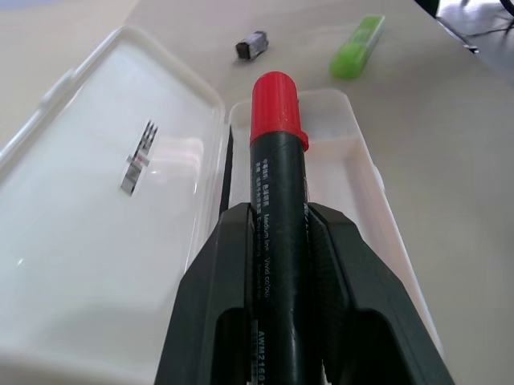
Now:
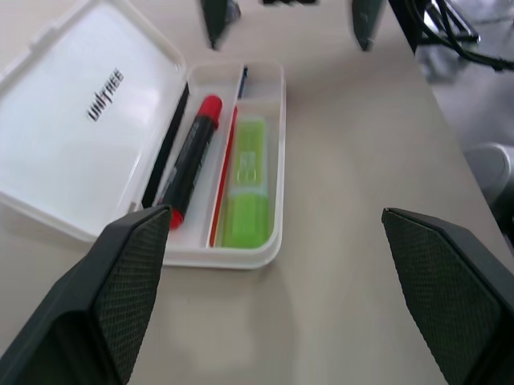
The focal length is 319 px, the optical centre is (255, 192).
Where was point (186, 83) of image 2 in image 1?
[230, 128]
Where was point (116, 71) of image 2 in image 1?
[149, 122]
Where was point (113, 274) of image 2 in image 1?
on the gripper
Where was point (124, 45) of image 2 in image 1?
[154, 89]
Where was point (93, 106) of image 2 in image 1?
[127, 173]
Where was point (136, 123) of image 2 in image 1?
[183, 188]
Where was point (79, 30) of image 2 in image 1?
[100, 75]
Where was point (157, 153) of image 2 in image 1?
[216, 226]
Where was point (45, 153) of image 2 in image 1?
[69, 260]
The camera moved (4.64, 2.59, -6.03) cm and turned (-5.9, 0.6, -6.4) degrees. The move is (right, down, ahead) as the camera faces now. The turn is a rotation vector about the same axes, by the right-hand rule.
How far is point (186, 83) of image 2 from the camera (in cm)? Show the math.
In image 1: (230, 128)
Lens distortion: small
With the camera's turn undone = (230, 128) rotated by (5.9, -0.6, 6.4) degrees = (235, 90)
Shift in x = 235 - 186 = 49 px
Pixels from centre = 235 - 255 = -20 px
Depth = (focal length · move right - pixels from centre · move ahead) / shift = (319 · 4.64 - (-20) · (-6.03)) / 49 = (1480.16 - 120.6) / 49 = 1359.56 / 49 = 27.7 cm
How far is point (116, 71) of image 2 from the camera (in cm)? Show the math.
In image 1: (149, 122)
Lens distortion: small
With the camera's turn undone = (149, 122) rotated by (5.9, -0.6, 6.4) degrees = (153, 74)
Shift in x = 153 - 116 = 37 px
Pixels from centre = 153 - 255 = -102 px
Depth = (focal length · move right - pixels from centre · move ahead) / shift = (319 · 4.64 - (-102) · (-6.03)) / 37 = (1480.16 - 615.06) / 37 = 865.1 / 37 = 23.4 cm
